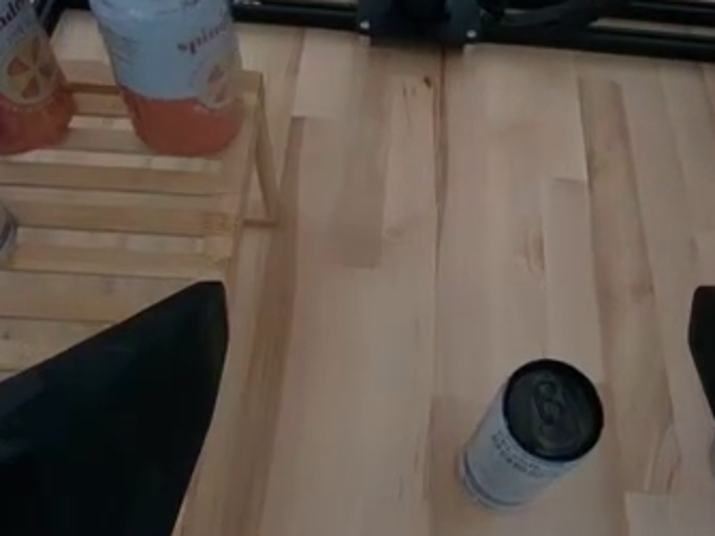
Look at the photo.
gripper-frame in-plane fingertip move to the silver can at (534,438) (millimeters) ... right 50, then down 178
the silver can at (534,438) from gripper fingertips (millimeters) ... 268
